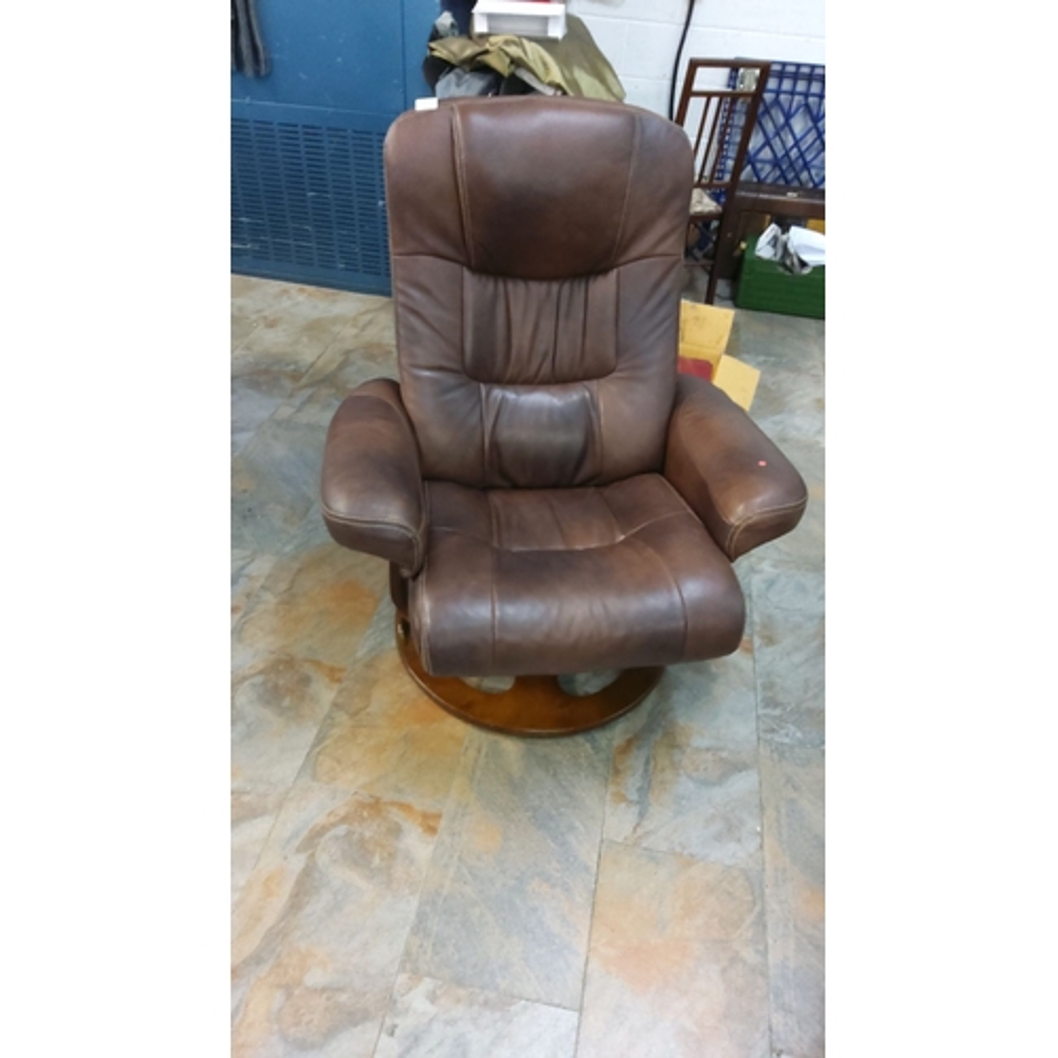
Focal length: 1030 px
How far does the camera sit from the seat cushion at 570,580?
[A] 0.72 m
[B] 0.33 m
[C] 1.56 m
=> [C]
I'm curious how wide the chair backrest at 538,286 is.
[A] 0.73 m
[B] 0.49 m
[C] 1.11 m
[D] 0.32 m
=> [B]
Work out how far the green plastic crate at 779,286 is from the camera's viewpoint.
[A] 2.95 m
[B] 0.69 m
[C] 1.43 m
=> [A]
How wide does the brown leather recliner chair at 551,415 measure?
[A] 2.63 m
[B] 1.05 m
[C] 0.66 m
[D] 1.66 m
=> [C]
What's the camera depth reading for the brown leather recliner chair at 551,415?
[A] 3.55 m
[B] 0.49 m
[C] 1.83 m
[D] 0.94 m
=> [C]
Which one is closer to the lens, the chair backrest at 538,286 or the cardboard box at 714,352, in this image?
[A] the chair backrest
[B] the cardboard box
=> [A]
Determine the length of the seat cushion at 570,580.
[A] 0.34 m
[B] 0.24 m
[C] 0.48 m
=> [C]
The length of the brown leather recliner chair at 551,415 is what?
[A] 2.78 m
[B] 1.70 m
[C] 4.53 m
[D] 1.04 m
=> [D]
